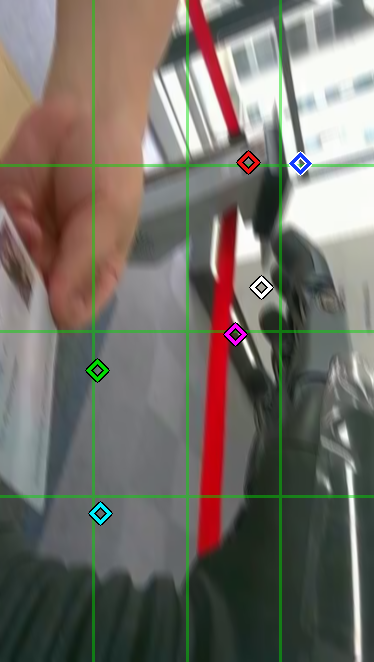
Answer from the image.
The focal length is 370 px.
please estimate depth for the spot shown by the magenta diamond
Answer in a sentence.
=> The depth at the spot shown by the magenta diamond is 11.7 feet.
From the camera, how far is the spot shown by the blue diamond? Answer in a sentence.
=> Along the camera's viewing axis, the spot shown by the blue diamond is 11.4 feet out.
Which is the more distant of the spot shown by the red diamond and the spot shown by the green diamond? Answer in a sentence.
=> Of the pair the spot shown by the red diamond and the spot shown by the green diamond, the one farther out is the spot shown by the green diamond.
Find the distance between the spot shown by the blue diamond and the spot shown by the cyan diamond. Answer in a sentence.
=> The segment joining the spot shown by the blue diamond and the spot shown by the cyan diamond has a length of 10.9 feet.
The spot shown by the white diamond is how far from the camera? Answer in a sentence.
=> Along the camera's viewing axis, the spot shown by the white diamond is 10.2 feet out.
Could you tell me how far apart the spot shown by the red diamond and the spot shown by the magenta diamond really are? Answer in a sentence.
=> A straight line from the spot shown by the red diamond to the spot shown by the magenta diamond would be 8.3 feet long.
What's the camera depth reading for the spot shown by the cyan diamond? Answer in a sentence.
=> The spot shown by the cyan diamond sits 5.4 feet from the camera.
